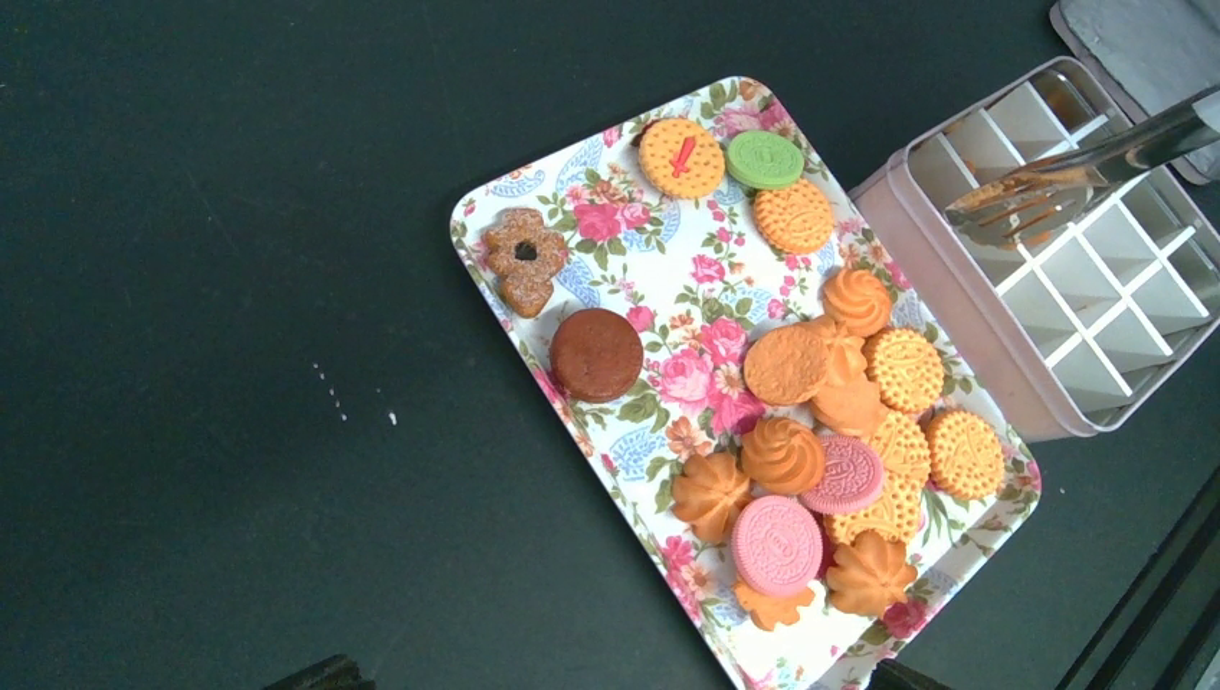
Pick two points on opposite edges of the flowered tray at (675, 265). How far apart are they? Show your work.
Actual span: about 29.6 cm
Edge pixels: (592, 135), (920, 627)
Span in pixels = sqrt((920 - 592)^2 + (627 - 135)^2) = 591 px
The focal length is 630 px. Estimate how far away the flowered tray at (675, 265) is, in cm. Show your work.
Depth = focal length * actual span / span in pixels = 630 * 29.6 / 591 = 31.6 cm
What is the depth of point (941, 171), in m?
0.35
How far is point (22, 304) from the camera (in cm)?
25.5
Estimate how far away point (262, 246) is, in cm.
28.5
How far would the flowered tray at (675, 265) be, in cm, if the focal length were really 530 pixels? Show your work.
Depth = focal length * actual span / span in pixels = 530 * 29.6 / 591 = 26.5 cm
